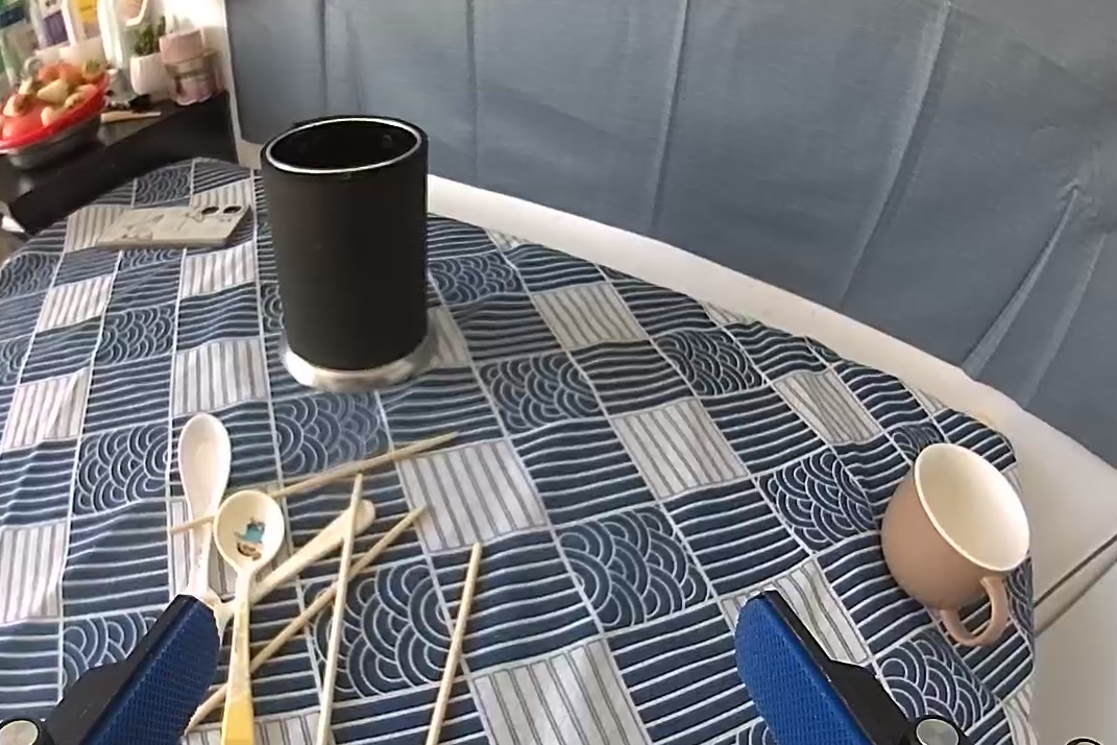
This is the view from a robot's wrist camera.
- If a pan meant to centre the beige cup at pixel x=971, y=515 went the right way but far too far, which edge of the view would the beige cup at pixel x=971, y=515 drift toward, left or right?
- left
- Which direction, right or left from the camera's perspective, does the black cup at pixel x=345, y=195 travel if someone pushes it directly toward the beige cup at pixel x=971, y=515?
- right
- Bucketing x into two bins where bin 0 is the right half, which does the black cup at pixel x=345, y=195 fall in, column 1 or column 0?
- column 1
- If someone viewed this photo upside down, would the black cup at pixel x=345, y=195 look lower than the beige cup at pixel x=971, y=515 to them?
- yes
